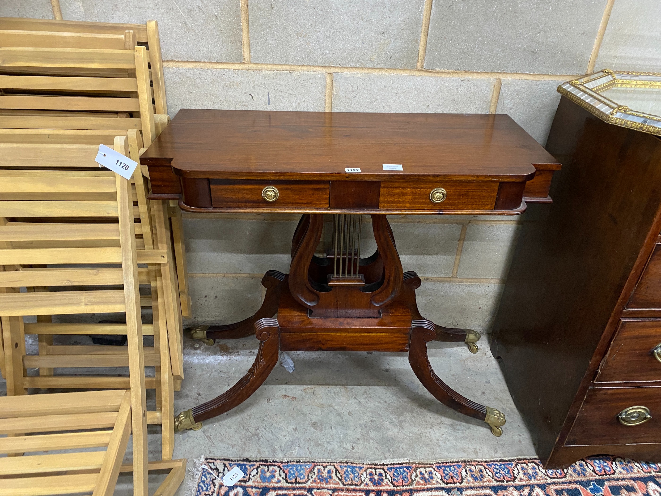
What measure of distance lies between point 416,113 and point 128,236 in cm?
102

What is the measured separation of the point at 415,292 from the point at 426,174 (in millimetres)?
908

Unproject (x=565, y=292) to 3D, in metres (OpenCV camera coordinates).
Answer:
(0.75, 0.14, 1.40)

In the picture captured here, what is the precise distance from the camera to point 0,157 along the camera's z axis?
1.07 meters

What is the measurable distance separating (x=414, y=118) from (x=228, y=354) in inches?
48.2

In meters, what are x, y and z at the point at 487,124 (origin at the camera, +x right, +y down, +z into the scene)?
(0.51, -0.40, 1.43)

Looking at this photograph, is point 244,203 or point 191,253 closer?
point 244,203

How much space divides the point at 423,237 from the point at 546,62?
0.74 m

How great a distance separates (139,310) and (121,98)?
0.65m

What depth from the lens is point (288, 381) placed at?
5.84 ft

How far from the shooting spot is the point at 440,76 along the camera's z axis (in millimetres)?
1486

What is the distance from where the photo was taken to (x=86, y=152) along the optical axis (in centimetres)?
106

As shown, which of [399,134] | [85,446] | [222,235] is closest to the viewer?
[85,446]

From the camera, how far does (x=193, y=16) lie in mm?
1388

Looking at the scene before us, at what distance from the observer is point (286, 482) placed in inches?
55.9

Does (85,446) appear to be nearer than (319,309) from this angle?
Yes

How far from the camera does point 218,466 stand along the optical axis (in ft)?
4.78

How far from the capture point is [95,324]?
5.21ft

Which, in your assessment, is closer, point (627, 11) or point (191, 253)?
point (627, 11)

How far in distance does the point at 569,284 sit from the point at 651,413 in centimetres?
48

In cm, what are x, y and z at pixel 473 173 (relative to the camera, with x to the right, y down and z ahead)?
(35, -18, 107)

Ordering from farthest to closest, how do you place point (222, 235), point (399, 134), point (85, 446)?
point (222, 235), point (399, 134), point (85, 446)

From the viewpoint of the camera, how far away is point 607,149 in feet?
3.94
